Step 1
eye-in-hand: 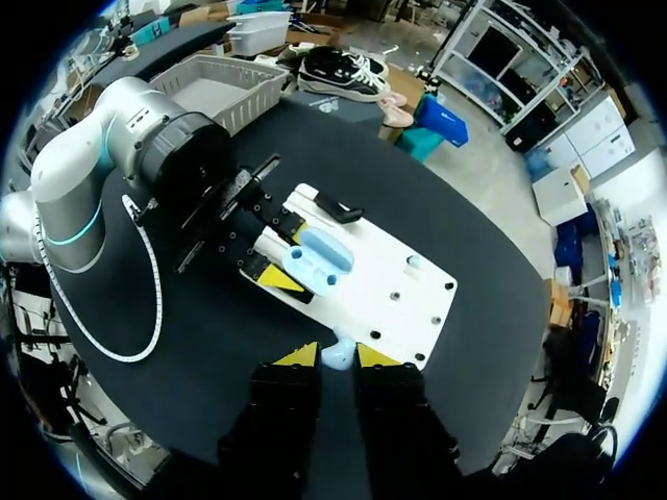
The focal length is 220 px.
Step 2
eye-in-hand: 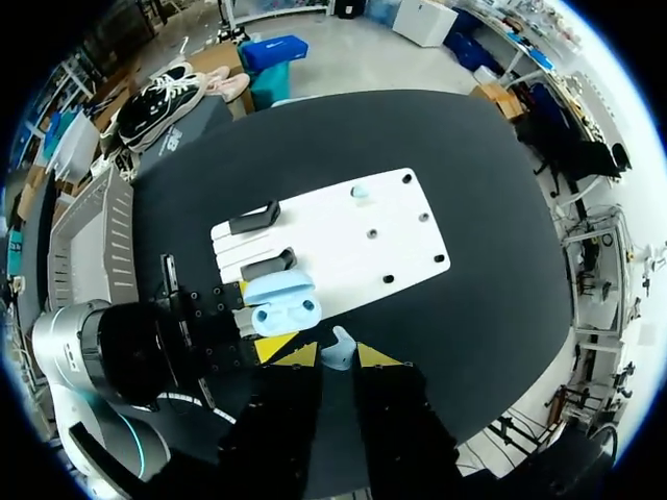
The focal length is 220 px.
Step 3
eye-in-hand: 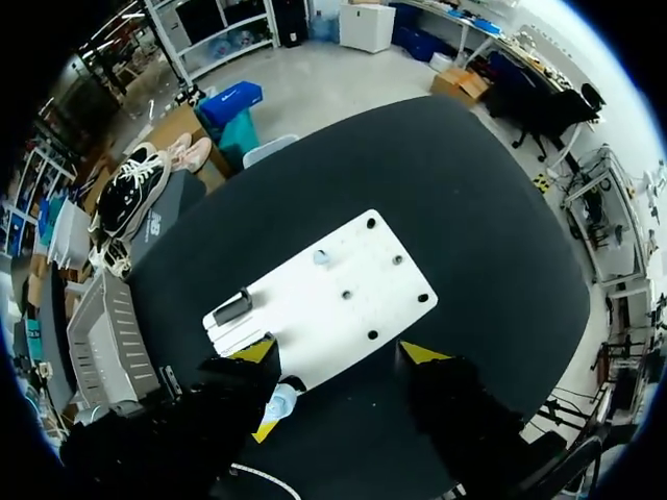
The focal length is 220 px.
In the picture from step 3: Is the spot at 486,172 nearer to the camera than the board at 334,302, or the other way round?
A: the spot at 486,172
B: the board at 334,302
B
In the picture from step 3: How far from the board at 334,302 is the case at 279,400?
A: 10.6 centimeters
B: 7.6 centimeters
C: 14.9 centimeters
C
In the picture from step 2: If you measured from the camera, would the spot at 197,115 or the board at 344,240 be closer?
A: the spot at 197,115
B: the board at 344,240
B
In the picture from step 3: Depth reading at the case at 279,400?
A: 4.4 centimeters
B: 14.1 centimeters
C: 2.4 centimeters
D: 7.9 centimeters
B
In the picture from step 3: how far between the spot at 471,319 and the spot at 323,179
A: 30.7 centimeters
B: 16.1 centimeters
A
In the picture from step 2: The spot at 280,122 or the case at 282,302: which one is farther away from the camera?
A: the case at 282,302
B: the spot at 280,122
B
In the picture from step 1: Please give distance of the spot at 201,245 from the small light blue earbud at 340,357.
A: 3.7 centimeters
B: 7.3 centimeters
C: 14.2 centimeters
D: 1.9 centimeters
C
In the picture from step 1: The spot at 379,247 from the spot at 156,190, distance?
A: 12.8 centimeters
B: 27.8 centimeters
B
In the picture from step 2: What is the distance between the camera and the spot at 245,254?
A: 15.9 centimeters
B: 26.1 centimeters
B
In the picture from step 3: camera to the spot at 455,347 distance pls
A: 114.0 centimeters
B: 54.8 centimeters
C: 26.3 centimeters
C
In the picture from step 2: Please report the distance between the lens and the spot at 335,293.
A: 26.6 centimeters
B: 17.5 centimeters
A
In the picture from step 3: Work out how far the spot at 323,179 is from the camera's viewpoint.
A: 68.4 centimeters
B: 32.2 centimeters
B
